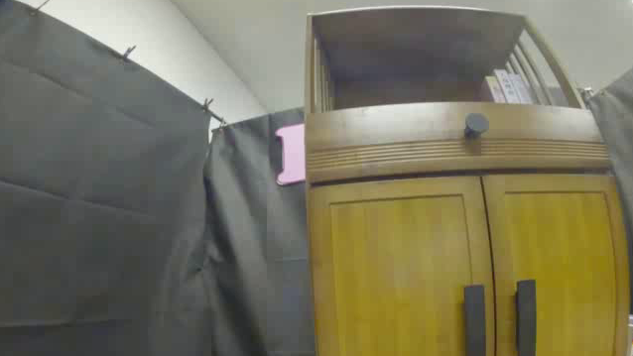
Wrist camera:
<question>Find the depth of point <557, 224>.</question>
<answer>I'd say 0.306 meters.</answer>
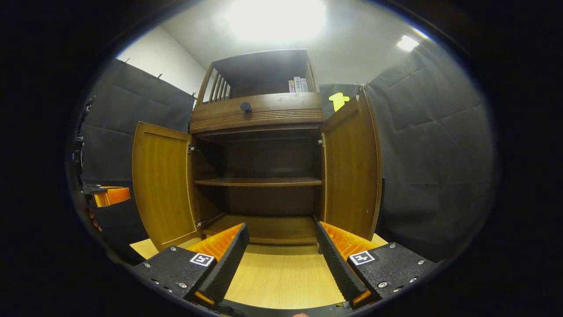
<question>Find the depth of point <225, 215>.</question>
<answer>I'd say 0.758 meters.</answer>
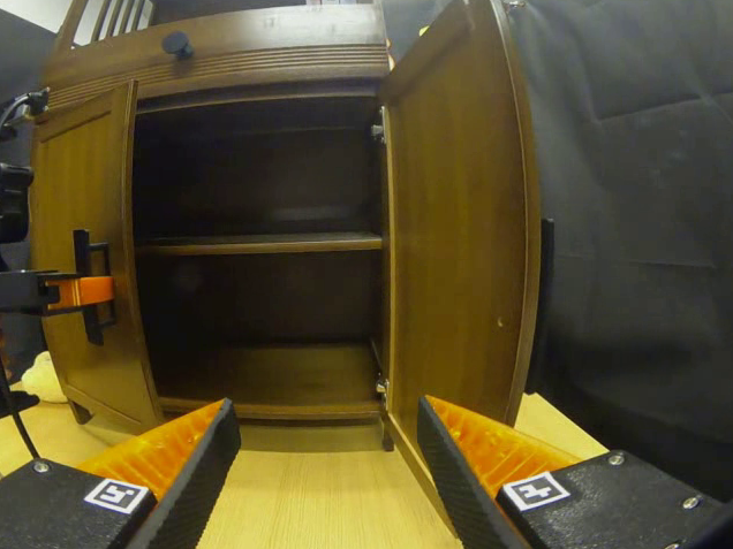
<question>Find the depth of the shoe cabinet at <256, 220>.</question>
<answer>I'd say 0.751 meters.</answer>
